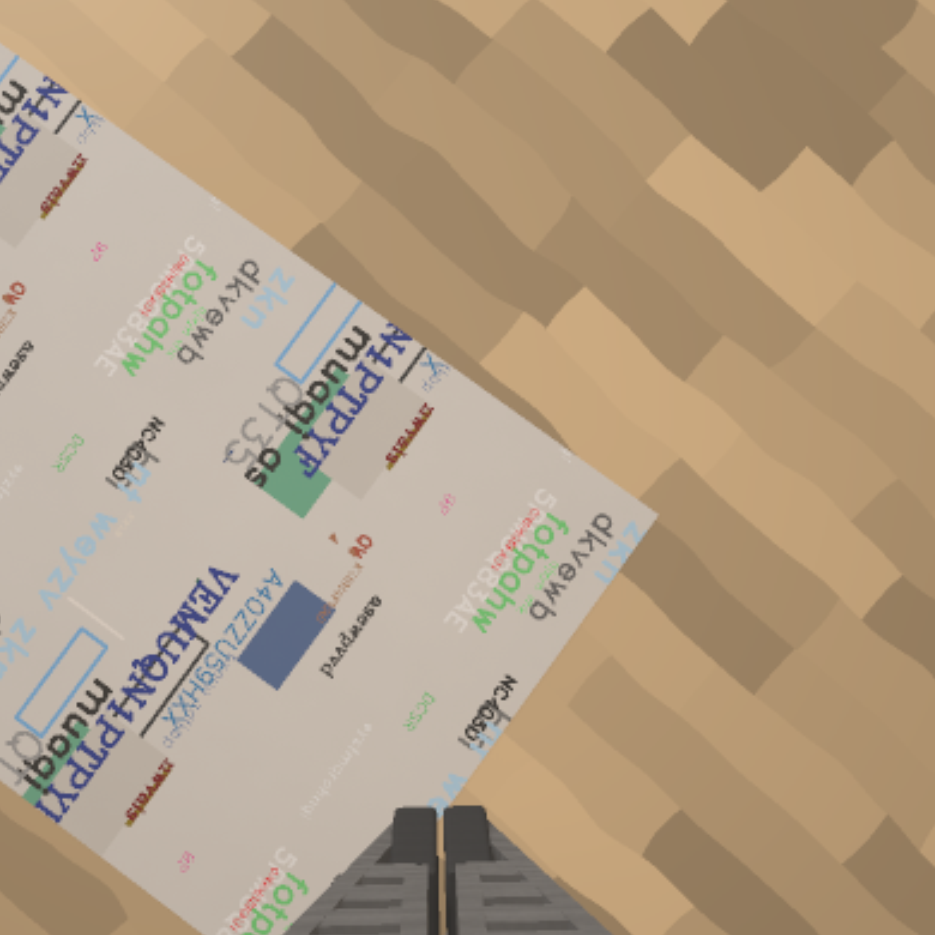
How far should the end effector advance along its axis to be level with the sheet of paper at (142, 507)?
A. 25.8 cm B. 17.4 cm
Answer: B
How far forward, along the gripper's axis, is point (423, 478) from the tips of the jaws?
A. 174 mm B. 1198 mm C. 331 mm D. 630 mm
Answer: A
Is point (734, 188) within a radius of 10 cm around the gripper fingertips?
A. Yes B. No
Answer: B
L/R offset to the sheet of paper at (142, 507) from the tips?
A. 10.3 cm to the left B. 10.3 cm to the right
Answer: A
